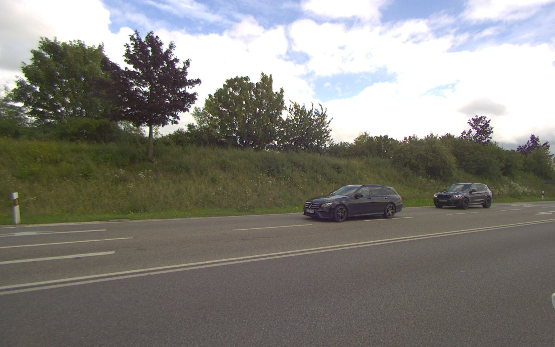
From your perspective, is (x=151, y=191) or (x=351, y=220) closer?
(x=351, y=220)

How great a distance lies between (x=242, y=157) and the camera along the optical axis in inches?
880

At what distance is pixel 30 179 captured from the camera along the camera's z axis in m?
15.1

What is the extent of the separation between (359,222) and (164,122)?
13.2 metres

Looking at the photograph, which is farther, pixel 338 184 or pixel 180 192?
pixel 338 184

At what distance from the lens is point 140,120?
1792cm

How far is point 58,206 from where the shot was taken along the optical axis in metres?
13.7

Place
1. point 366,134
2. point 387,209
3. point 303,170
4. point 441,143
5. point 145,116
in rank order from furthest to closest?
point 366,134 > point 441,143 > point 303,170 > point 145,116 > point 387,209

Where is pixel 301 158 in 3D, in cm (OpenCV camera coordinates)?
(205, -120, 2462)

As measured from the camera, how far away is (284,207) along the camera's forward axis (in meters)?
17.1

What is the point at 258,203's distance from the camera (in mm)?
17809

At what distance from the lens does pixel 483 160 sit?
3626 cm

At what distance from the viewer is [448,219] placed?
39.2 feet

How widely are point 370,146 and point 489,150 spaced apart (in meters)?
18.6

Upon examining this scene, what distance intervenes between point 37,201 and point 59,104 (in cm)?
1683

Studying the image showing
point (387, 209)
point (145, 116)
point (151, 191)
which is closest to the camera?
point (387, 209)

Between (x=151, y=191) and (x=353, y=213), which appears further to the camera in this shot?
(x=151, y=191)

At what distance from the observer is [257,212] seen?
14.4 metres

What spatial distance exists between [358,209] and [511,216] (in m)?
7.25

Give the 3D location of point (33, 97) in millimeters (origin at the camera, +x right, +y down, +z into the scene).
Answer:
(-17349, -5200, 21207)

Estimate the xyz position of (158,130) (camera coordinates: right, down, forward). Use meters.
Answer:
(-10.18, -3.50, 25.33)

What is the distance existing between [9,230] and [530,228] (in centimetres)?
1630

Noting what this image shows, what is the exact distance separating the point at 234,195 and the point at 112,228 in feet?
30.5
